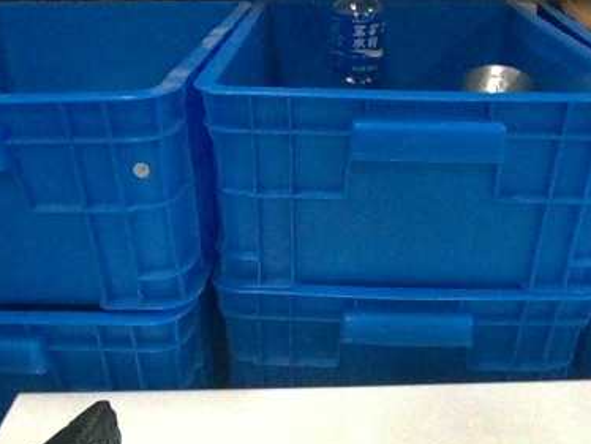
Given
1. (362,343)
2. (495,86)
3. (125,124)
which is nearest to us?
(125,124)

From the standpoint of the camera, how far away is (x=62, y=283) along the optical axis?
1.522 ft

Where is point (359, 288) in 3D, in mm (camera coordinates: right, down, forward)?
(50, 52, 494)

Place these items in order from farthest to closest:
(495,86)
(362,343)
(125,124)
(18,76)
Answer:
(18,76) → (495,86) → (362,343) → (125,124)

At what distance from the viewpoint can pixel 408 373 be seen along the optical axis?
1.731 ft

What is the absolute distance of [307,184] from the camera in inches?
18.03

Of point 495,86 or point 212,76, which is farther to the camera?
point 495,86

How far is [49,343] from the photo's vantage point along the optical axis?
0.479 m

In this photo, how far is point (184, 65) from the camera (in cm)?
45.6

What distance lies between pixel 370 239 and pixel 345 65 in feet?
1.068

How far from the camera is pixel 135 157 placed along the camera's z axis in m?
0.416

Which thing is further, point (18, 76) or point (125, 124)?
point (18, 76)

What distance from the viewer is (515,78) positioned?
2.014 feet

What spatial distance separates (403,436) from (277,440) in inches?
3.38

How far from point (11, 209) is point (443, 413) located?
0.327 m

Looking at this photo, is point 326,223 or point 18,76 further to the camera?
point 18,76

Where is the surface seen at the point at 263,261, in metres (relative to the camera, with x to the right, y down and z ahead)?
(-0.024, 0.031, 0.492)

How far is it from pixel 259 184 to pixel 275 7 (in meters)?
0.402

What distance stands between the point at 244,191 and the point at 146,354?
5.63 inches

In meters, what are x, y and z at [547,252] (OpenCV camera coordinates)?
(0.191, 0.023, 0.474)

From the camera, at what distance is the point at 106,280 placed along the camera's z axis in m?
0.457

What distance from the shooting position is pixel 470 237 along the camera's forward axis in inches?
18.57

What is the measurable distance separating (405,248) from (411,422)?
128 mm
